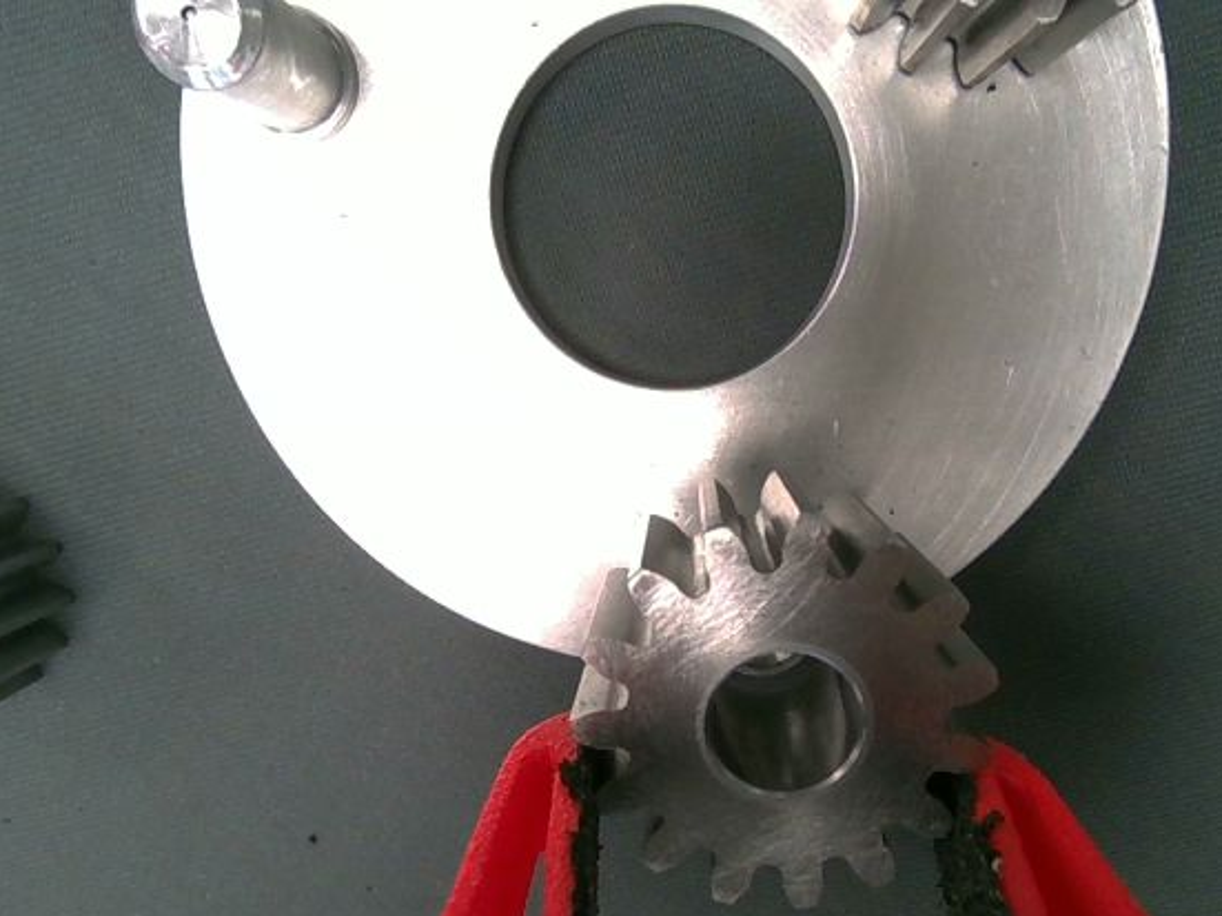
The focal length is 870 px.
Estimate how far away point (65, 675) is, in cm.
14.4
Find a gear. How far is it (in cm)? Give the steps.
Location: (788, 744)
Edge pixels: (724, 901), (843, 497)
Size in pixels = √((843 − 724)² + (901 − 497)²) = 421 px
Physical size ≈ 4.6 cm
Depth = focal length × physical size ÷ size in pixels = 870 × 4.6 ÷ 421 = 9.5 cm
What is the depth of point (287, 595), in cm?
14.0
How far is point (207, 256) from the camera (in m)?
0.114
